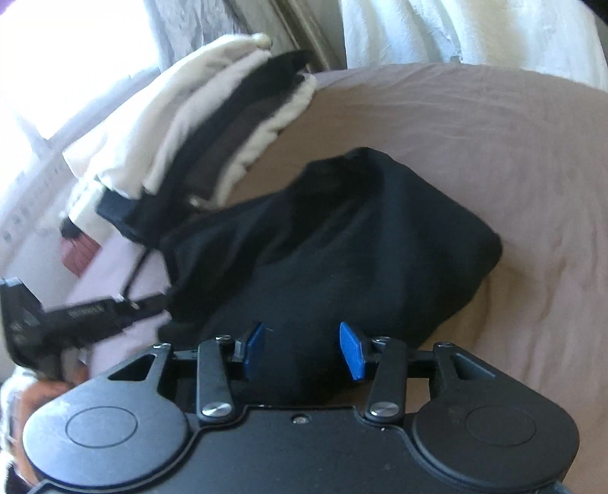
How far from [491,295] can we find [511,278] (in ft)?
0.070

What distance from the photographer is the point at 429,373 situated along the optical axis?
0.276ft

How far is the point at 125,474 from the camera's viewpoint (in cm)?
3.3

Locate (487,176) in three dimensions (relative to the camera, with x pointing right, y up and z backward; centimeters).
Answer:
(17.7, 8.4, -22.2)

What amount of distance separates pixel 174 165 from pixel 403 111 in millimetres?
335

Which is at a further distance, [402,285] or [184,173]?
[184,173]

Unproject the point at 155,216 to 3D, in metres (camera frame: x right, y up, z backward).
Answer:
(-0.213, 0.070, -0.374)

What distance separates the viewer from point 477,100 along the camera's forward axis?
0.295 m

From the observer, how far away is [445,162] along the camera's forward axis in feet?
0.842

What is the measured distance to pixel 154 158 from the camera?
34.5 centimetres

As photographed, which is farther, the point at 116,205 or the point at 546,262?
the point at 116,205

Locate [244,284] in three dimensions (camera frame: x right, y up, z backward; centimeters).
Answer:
(-4.8, -1.7, -23.9)

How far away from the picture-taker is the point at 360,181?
239 mm

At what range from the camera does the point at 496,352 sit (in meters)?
0.145

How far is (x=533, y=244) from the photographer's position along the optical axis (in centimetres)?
16.6

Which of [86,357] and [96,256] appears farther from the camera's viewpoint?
[96,256]

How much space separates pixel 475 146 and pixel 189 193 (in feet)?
1.261

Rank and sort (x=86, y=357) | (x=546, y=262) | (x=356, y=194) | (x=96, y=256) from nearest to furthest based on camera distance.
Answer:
1. (x=546, y=262)
2. (x=356, y=194)
3. (x=86, y=357)
4. (x=96, y=256)

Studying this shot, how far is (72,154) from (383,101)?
55.6 centimetres

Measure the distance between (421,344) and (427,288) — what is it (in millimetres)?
38

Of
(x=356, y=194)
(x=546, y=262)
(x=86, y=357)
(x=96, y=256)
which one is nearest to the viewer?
(x=546, y=262)

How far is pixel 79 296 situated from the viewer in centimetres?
48.8

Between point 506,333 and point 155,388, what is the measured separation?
0.191m
